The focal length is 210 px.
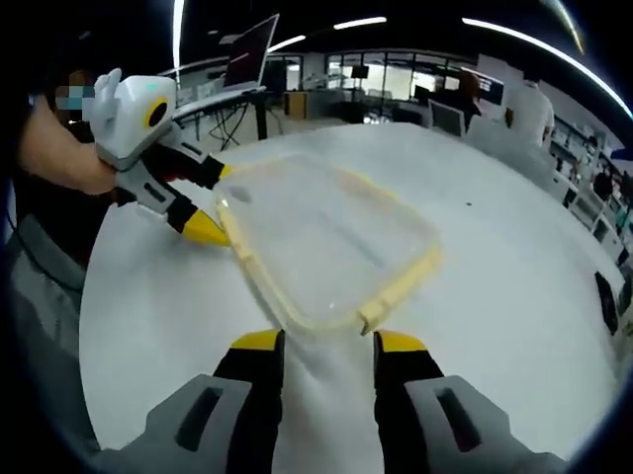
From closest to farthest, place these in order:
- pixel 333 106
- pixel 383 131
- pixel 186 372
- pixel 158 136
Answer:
1. pixel 186 372
2. pixel 158 136
3. pixel 383 131
4. pixel 333 106

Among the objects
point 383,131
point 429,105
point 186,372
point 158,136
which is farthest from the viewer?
point 429,105

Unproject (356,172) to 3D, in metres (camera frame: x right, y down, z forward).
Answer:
(0.053, -0.118, 0.344)

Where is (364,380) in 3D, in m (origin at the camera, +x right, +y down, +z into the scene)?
(0.026, 0.093, 0.115)

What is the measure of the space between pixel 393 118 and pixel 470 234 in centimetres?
470.1

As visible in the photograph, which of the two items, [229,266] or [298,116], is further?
[298,116]

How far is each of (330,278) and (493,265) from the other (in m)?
0.197

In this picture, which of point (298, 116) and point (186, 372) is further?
point (298, 116)

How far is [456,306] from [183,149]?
0.302m

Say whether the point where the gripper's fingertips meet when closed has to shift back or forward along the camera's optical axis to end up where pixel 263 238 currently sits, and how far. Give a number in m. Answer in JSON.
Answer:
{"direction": "forward", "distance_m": 0.052}

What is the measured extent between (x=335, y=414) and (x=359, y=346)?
0.053m

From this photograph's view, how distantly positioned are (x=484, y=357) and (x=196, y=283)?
0.866 ft

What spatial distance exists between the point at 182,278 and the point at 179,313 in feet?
0.133

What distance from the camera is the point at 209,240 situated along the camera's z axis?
16.5cm

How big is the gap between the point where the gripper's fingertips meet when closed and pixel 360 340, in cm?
2.4

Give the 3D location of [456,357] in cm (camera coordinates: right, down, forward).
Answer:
(10.1, 9.1, 12.0)

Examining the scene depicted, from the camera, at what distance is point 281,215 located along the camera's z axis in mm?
199

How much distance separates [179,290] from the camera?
0.160m

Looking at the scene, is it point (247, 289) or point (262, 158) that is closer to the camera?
point (247, 289)

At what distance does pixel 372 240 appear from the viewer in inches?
7.15

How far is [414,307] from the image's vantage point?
0.157 meters

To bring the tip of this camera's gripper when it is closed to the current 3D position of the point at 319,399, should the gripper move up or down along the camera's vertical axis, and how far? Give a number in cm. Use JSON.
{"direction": "down", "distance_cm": 4.6}

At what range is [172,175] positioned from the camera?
18.0 cm

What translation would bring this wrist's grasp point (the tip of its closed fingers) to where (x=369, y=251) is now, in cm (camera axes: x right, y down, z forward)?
(2.6, -4.6, 4.6)

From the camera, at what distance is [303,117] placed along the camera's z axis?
4278 millimetres

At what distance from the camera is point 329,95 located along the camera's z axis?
4073mm

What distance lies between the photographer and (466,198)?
29.9 centimetres
